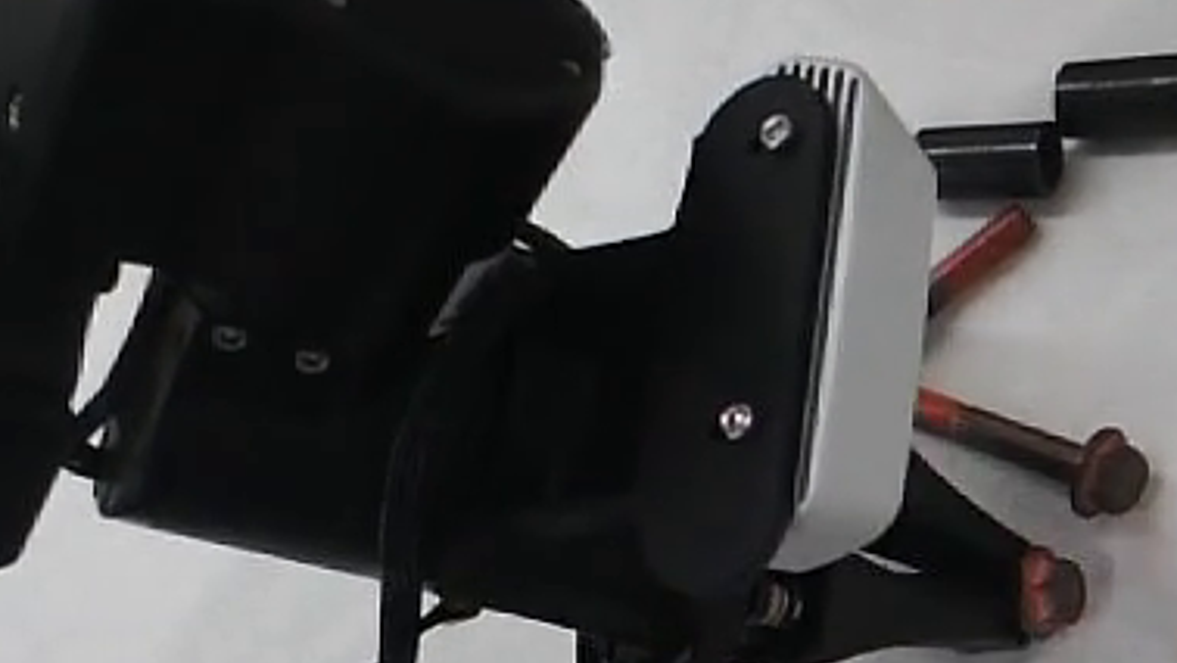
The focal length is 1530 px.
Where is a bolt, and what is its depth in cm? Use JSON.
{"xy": [1106, 474], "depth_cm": 33.4}
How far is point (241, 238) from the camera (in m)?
0.194
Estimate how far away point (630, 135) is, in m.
0.456
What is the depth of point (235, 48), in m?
0.175
